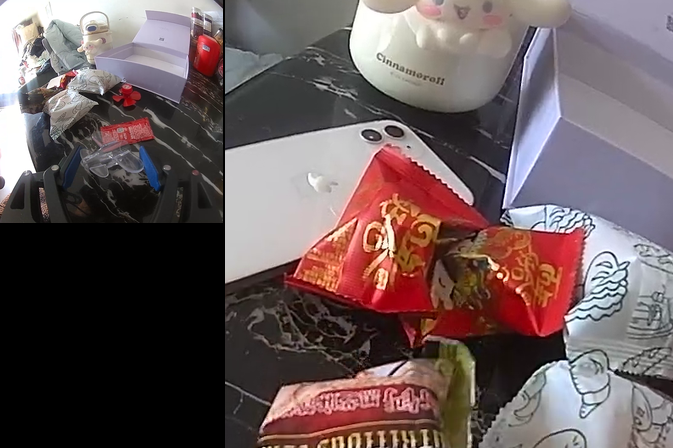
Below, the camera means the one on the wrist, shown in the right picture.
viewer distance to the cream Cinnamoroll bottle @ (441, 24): 24.5 cm
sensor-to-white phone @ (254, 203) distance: 20.1 cm
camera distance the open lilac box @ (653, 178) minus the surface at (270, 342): 6.9 cm
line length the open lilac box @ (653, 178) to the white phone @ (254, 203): 18.0 cm
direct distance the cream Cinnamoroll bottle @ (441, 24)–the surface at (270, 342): 17.0 cm
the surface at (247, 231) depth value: 18.9 cm
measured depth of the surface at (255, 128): 25.0 cm
